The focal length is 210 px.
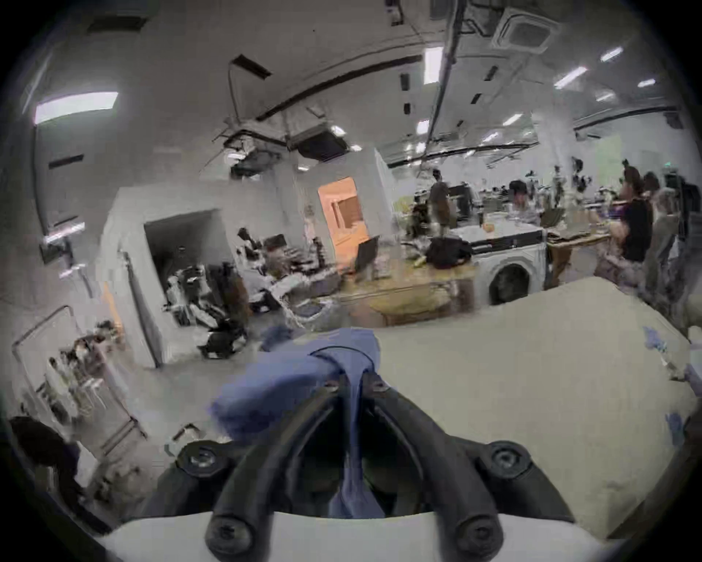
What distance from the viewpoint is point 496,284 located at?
119.3 cm

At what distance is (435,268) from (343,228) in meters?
5.430

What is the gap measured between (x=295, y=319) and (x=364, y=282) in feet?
3.020

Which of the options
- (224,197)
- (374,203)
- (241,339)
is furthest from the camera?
(374,203)

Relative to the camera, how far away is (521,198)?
1617mm

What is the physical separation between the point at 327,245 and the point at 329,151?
2856mm

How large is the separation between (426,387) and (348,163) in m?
6.276

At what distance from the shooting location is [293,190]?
5.548 m

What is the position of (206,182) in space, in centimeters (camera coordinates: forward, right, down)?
(360.2, -327.2, -223.9)

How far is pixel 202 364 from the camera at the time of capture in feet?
7.112

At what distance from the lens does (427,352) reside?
0.787 m

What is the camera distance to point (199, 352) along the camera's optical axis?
2.246 meters

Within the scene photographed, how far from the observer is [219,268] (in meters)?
3.858

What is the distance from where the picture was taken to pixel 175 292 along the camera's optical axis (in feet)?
6.498

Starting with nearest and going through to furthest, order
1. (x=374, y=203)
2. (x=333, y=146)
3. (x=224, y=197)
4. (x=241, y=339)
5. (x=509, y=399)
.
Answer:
(x=509, y=399)
(x=241, y=339)
(x=224, y=197)
(x=333, y=146)
(x=374, y=203)

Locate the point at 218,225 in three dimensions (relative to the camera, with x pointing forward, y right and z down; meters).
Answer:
(4.061, -3.047, -1.301)

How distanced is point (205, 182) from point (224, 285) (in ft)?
7.908

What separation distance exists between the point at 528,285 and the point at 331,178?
592.5 cm

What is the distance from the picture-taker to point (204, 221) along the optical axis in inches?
159.42

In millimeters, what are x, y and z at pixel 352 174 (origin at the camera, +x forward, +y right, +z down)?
(5640, 38, -3174)

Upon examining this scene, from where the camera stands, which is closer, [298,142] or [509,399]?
[509,399]

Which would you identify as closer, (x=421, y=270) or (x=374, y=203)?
(x=421, y=270)
